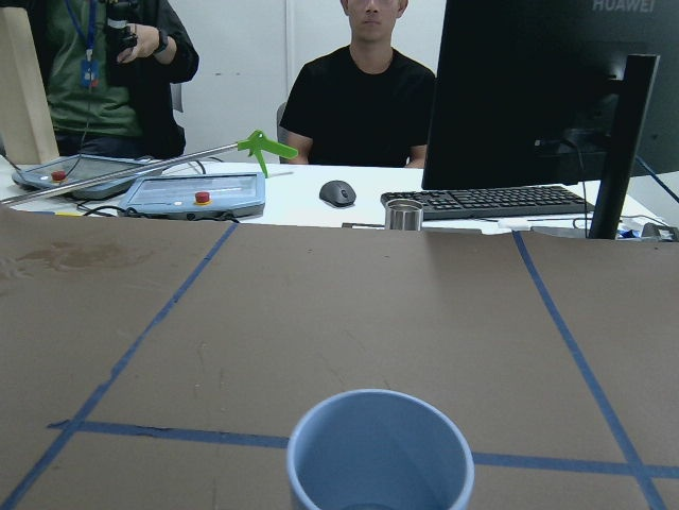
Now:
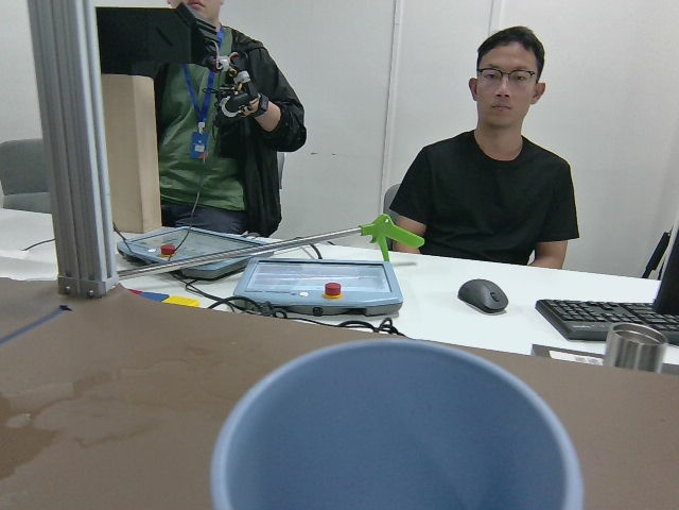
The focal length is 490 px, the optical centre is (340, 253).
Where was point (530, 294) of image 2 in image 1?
[378, 190]
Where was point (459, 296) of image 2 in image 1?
[319, 196]
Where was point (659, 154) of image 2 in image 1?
hidden
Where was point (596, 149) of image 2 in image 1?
hidden
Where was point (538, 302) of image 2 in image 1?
[382, 195]
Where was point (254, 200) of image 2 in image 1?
[149, 125]
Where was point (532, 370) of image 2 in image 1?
[315, 236]
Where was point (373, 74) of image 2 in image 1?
out of view
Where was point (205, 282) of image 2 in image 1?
[96, 201]
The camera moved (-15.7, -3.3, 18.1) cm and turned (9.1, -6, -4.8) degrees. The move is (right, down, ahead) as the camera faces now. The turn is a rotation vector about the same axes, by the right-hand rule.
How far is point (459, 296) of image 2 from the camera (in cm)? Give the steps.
Same point in image 1: (319, 196)
Lens distortion: small
With the camera's turn undone = (319, 196) rotated by (-9.1, 6, 4.8) degrees = (372, 275)
Shift in x = 372 - 459 = -87 px
Pixels from centre = 372 - 340 = 32 px
Depth = (focal length * move right - pixels from centre * move ahead) / shift = (490 * (-15.7) - 32 * 18.1) / (-87) = (-7693 - 579.2) / (-87) = -8272.2 / (-87) = 95.1 cm
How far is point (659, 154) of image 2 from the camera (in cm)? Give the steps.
Same point in image 1: hidden, so can't triangulate
Estimated depth ~ 217.2 cm
